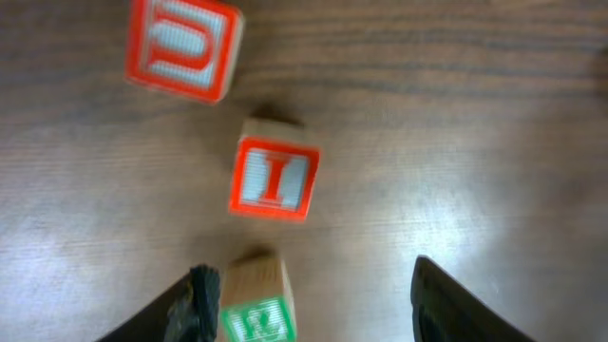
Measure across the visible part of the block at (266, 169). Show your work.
Real span ≈ 2.9 cm
Endpoints: (236, 164), (314, 177)
Span in pixels = √((314 − 236)² + (177 − 164)²) = 79 px
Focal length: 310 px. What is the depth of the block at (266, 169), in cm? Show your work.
Distance = focal length × real span ÷ span in pixels = 310 × 2.9 ÷ 79 = 11.4 cm
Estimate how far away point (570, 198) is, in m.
0.172
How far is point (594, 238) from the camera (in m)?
0.186
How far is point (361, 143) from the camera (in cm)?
14.6
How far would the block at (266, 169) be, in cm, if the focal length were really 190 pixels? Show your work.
Distance = focal length × real span ÷ span in pixels = 190 × 2.9 ÷ 79 = 7.0 cm
